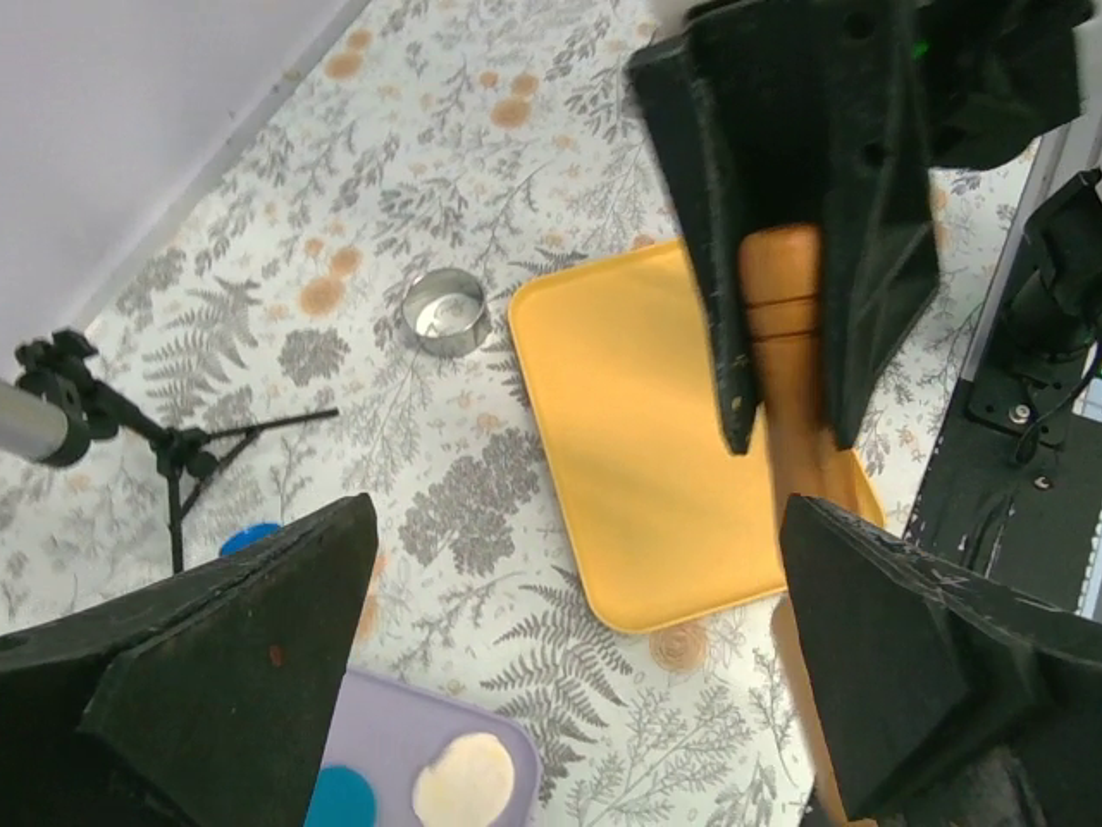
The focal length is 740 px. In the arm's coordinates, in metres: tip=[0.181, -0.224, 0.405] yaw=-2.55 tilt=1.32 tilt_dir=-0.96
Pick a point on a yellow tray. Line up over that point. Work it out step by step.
Yellow tray: pixel (663, 498)
Going straight down, the gripper lands at: (617, 699)
Gap right in the picture ≈ 0.037 m
Gap up in the picture ≈ 0.141 m
Picture right, in the arm's axes = (cos(yaw), sin(yaw)) = (cos(-2.55), sin(-2.55)) = (-0.830, -0.558)
Picture up, in the arm's axes = (-sin(yaw), cos(yaw)) = (0.558, -0.830)
Move = gap right * picture right + gap up * picture up = 0.037 * (-0.830, -0.558) + 0.141 * (0.558, -0.830) = (0.048, -0.138) m
Goal = tip + move = (0.181, -0.224) + (0.048, -0.138) = (0.229, -0.362) m
Distance to move = sqrt(0.048^2 + (-0.138)^2) = 0.146 m
Lined up before moving (within 0.02 m)? 0.146 >= 0.02, so no
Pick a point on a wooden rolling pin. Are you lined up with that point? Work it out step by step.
Wooden rolling pin: pixel (815, 469)
Going straight down, the gripper lands at: (617, 699)
Gap right in the picture ≈ 0.071 m
Gap up in the picture ≈ 0.041 m
Picture right, in the arm's axes = (cos(yaw), sin(yaw)) = (cos(-2.55), sin(-2.55)) = (-0.830, -0.558)
Picture up, in the arm's axes = (-sin(yaw), cos(yaw)) = (0.558, -0.830)
Move = gap right * picture right + gap up * picture up = 0.071 * (-0.830, -0.558) + 0.041 * (0.558, -0.830) = (-0.036, -0.074) m
Goal = tip + move = (0.181, -0.224) + (-0.036, -0.074) = (0.145, -0.298) m
Distance to move = sqrt((-0.036)^2 + (-0.074)^2) = 0.082 m
Lined up (within 0.02 m)? 0.082 >= 0.02, so no
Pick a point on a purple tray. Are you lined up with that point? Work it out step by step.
Purple tray: pixel (395, 722)
Going straight down, the gripper lands at: (617, 699)
Gap right in the picture ≈ -0.152 m
Gap up in the picture ≈ -0.015 m
Picture right, in the arm's axes = (cos(yaw), sin(yaw)) = (cos(-2.55), sin(-2.55)) = (-0.830, -0.558)
Picture up, in the arm's axes = (-sin(yaw), cos(yaw)) = (0.558, -0.830)
Move = gap right * picture right + gap up * picture up = -0.152 * (-0.830, -0.558) + (-0.015) * (0.558, -0.830) = (0.118, 0.097) m
Goal = tip + move = (0.181, -0.224) + (0.118, 0.097) = (0.299, -0.127) m
Distance to move = sqrt(0.118^2 + 0.097^2) = 0.153 m
Lined up (within 0.02 m)? 0.153 >= 0.02, so no
